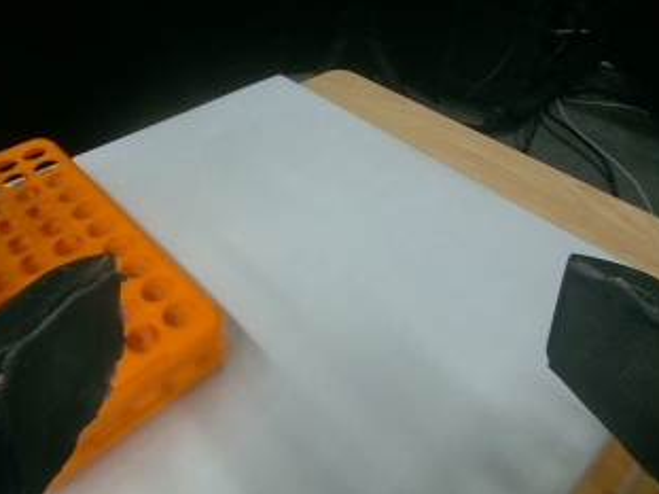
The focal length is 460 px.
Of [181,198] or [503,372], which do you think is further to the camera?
[181,198]

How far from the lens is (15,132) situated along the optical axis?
3.121 feet

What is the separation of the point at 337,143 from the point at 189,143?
14.1 cm

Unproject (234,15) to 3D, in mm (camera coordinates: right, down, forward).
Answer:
(-255, -615, 1202)

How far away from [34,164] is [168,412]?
210 mm

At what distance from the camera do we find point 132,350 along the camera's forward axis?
221mm

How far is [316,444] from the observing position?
0.240m

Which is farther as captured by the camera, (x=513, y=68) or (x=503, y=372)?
(x=513, y=68)

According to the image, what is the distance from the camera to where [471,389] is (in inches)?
10.48

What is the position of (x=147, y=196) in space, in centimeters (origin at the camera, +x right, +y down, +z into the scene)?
(-15.3, -4.3, 37.4)

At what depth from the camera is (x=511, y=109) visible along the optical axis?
155.3 centimetres

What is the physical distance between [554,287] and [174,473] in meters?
0.262

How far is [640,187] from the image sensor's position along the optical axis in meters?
1.433

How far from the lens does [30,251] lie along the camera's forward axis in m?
0.260

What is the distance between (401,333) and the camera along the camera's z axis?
0.953 ft

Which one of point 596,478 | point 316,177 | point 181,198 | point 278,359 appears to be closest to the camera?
point 596,478

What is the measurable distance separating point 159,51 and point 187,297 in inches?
41.29

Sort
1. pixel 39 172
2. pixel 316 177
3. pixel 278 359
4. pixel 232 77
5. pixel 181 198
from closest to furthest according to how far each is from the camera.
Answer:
1. pixel 278 359
2. pixel 39 172
3. pixel 181 198
4. pixel 316 177
5. pixel 232 77

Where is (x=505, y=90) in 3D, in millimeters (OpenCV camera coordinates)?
(538, -485, 1472)

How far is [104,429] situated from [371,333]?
0.158m

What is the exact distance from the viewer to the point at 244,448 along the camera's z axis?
23.7 cm

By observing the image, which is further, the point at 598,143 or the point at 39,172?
the point at 598,143

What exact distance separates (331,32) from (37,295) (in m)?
1.556
